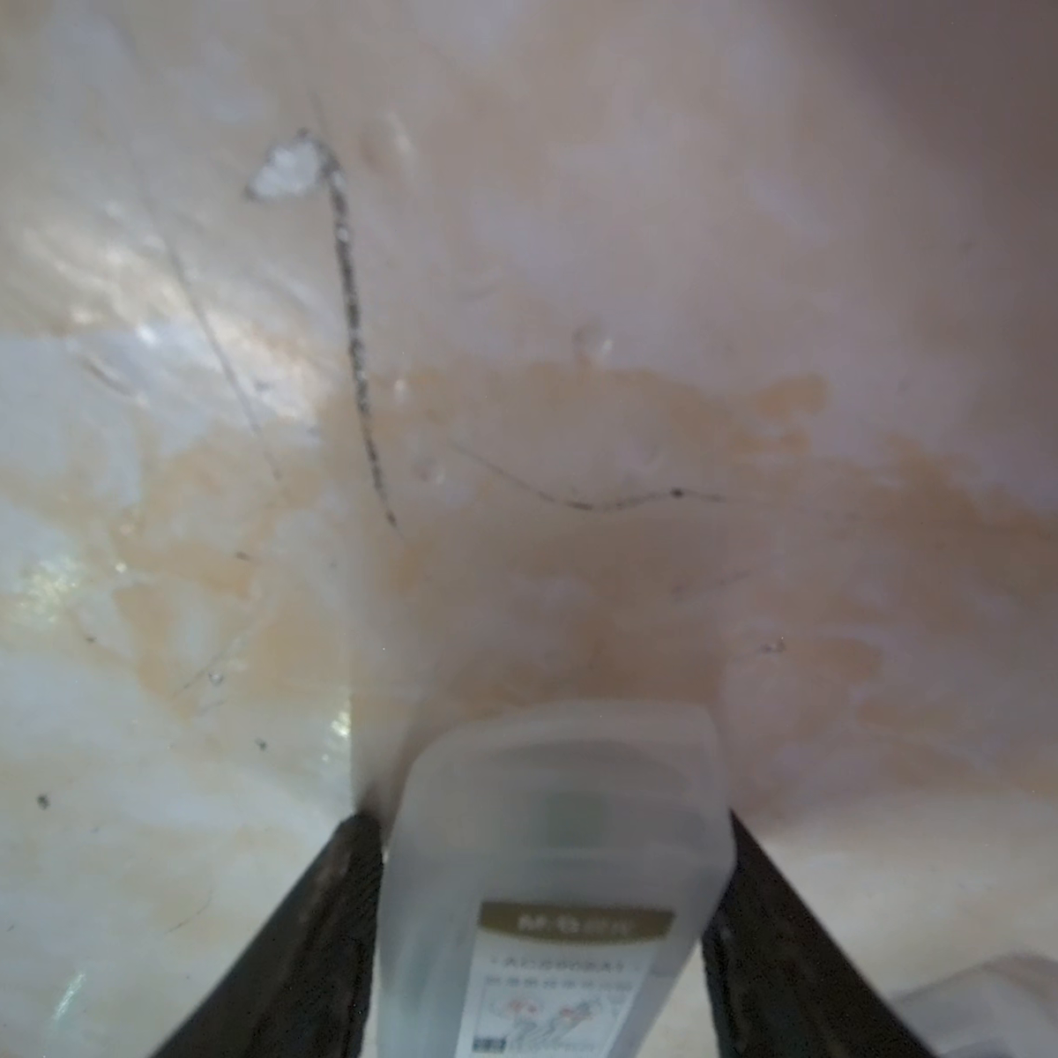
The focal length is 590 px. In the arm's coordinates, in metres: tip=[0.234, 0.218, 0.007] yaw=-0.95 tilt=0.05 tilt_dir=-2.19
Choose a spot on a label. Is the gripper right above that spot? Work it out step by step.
Label: at (562, 964)
Spot straight below the gripper: (543, 851)
Offset right in the image ≈ 0.002 m
Offset up in the image ≈ 0.001 m
Image right, in the arm's axes = (cos(yaw), sin(yaw)) = (cos(-0.95), sin(-0.95)) = (0.582, -0.813)
Image up, in the arm's axes = (-sin(yaw), cos(yaw)) = (0.813, 0.582)
Move = offset right × image right + offset up × image up = 0.002 × (0.582, -0.813) + 0.001 × (0.813, 0.582) = (0.002, -0.001) m
Target = tip + move = (0.234, 0.218) + (0.002, -0.001) = (0.236, 0.217) m
Distance to move = √(0.002² + (-0.001)²) = 0.002 m
Lined up (within 0.02 m)? 0.002 < 0.02, so yes
